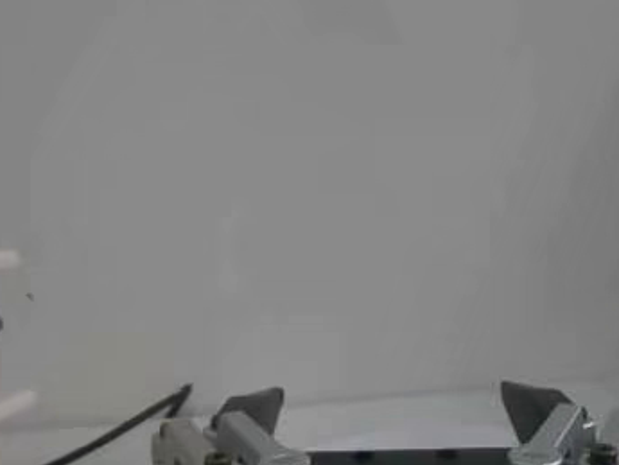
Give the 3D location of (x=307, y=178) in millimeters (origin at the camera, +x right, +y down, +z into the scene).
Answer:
(0, -47, 534)

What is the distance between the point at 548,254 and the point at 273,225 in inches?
9.98

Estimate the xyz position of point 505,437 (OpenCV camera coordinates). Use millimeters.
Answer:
(153, 160, 441)

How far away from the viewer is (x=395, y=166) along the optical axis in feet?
1.73

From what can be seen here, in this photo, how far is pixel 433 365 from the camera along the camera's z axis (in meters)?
0.55

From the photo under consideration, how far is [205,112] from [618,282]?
406mm

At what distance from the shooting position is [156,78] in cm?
52.5

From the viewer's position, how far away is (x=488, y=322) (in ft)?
1.77

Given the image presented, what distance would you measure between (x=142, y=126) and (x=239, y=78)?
9.2 centimetres

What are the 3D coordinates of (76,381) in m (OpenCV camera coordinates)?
(-0.215, 0.140, 0.576)

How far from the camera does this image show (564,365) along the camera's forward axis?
542mm

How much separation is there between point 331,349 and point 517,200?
22.0 cm

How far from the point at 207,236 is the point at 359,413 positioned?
0.687 feet

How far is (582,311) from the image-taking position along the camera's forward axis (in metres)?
0.54

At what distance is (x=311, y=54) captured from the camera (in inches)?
20.40

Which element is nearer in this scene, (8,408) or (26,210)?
(8,408)

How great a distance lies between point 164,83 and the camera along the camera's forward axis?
1.724 ft

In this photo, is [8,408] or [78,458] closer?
[8,408]

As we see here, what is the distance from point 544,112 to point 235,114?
0.888 ft

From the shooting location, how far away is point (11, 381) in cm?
58.2
